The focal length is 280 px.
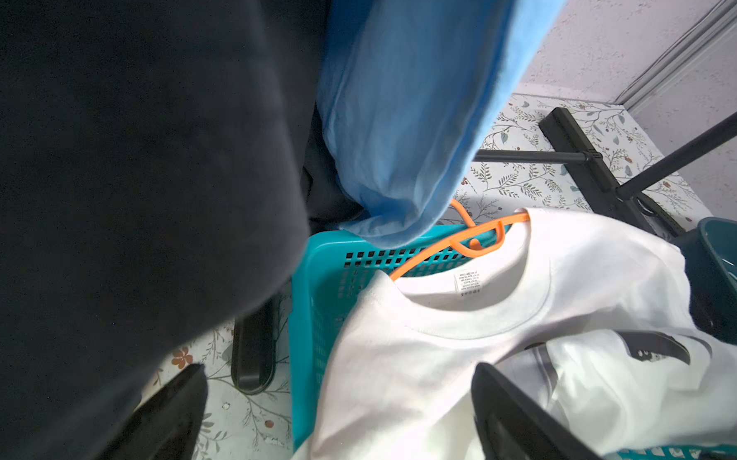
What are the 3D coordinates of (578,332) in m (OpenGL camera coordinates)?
(0.165, -0.076, -0.238)

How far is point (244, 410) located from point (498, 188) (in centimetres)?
43.7

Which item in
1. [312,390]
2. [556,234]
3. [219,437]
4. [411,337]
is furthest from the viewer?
[556,234]

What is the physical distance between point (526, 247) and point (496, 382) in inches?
8.88

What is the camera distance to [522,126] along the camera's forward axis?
556 mm

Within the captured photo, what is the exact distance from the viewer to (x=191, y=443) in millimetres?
82

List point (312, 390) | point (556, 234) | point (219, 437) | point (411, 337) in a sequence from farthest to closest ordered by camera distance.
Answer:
point (556, 234) > point (219, 437) > point (411, 337) > point (312, 390)

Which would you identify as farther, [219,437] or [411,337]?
[219,437]

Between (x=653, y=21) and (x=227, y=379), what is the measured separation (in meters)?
0.88

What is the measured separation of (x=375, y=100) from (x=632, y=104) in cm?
85.2

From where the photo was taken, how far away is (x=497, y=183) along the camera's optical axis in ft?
1.52

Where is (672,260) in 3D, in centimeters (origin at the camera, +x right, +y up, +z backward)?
(28.1, -2.6, -28.6)

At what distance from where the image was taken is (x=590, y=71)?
2.045 feet

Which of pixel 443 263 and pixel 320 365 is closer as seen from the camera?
pixel 320 365

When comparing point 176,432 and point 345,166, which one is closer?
point 176,432

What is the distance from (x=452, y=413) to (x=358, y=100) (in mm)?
195

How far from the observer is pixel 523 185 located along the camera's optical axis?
475 millimetres

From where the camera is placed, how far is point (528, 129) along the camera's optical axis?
556mm

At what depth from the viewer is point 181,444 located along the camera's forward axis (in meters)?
0.08

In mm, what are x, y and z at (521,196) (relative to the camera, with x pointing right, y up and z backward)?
(239, 51, -462)

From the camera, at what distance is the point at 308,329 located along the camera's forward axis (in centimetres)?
19.7

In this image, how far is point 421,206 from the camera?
0.484 feet

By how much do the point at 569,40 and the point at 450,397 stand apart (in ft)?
2.20
